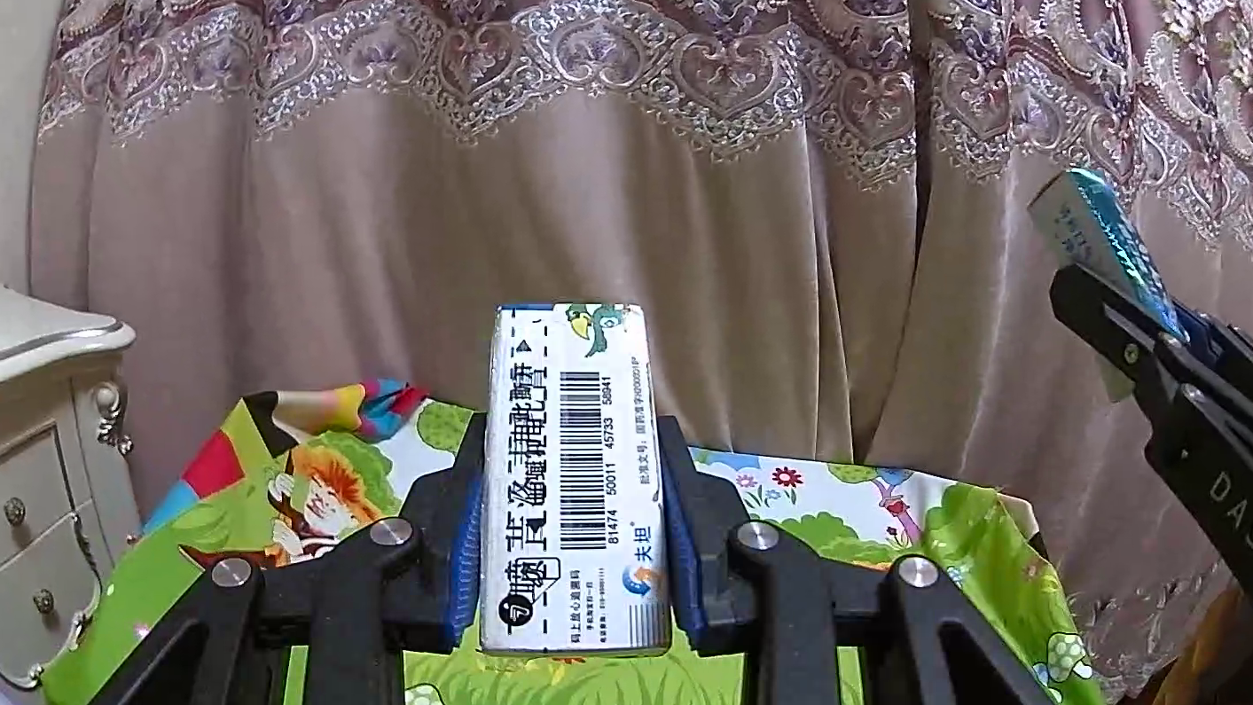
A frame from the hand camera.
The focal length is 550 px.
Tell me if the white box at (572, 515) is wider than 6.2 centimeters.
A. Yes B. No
B

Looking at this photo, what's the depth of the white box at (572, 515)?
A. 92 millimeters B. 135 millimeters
A

